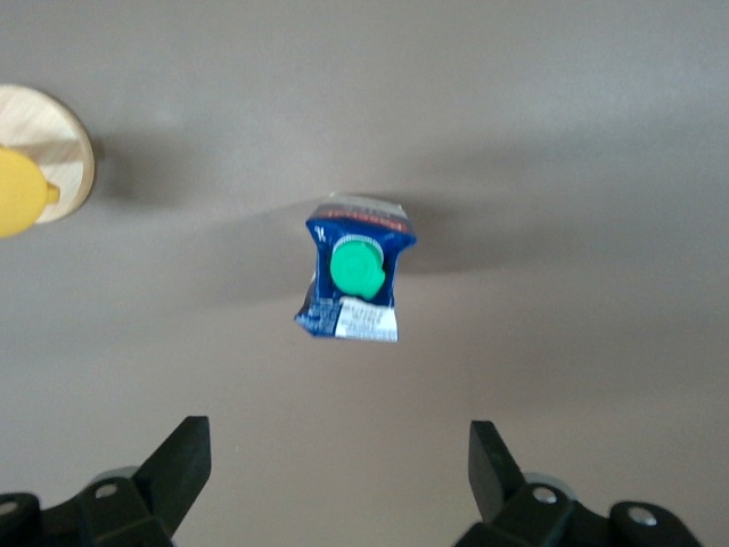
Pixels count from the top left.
Distance of the green cap from the lens?
A) 56.0 cm
B) 26.2 cm
B
To pick up the green cap, how wide is it across?
A) 3.1 cm
B) 1.8 cm
C) 5.2 cm
D) 1.1 cm
A
